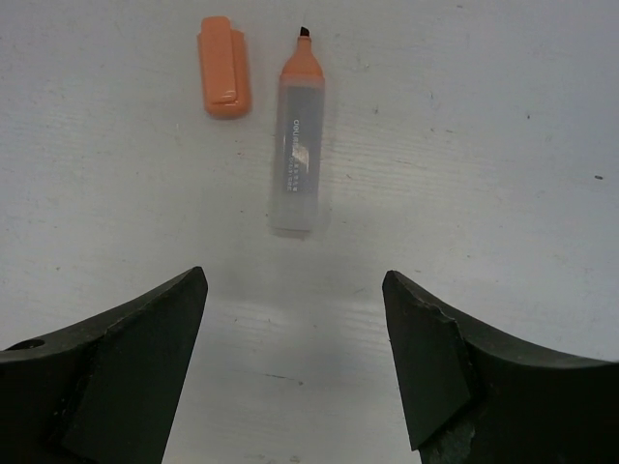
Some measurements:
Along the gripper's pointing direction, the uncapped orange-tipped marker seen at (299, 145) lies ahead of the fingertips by 0.08 m.
